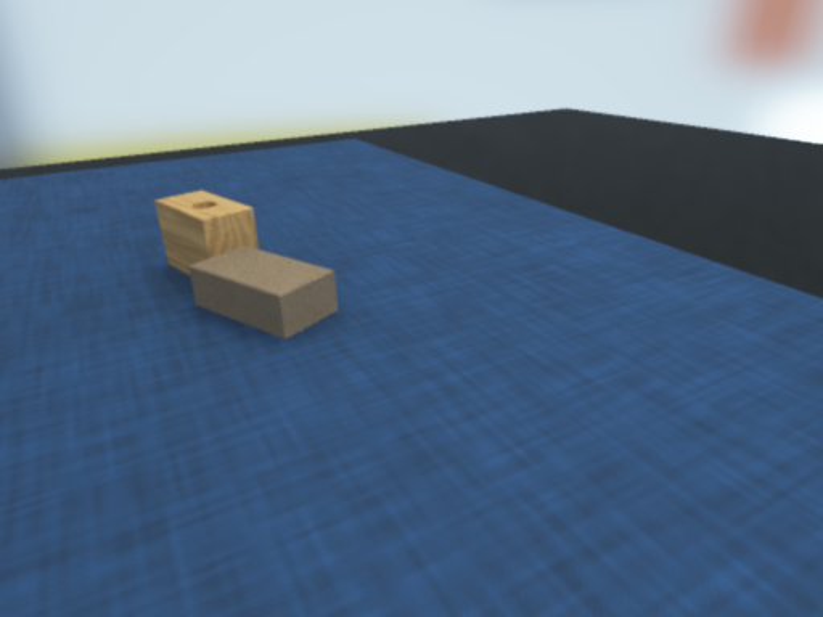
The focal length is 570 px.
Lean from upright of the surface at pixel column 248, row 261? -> 90 degrees
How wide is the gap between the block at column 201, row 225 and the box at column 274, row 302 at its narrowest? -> 0.6 cm
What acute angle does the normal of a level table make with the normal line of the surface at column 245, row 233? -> 90 degrees
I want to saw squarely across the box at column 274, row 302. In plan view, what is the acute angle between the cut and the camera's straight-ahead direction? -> 36 degrees
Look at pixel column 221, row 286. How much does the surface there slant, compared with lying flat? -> 89 degrees
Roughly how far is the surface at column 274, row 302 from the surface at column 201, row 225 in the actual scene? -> 8.2 cm
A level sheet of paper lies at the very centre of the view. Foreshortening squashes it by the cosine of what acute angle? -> 64 degrees
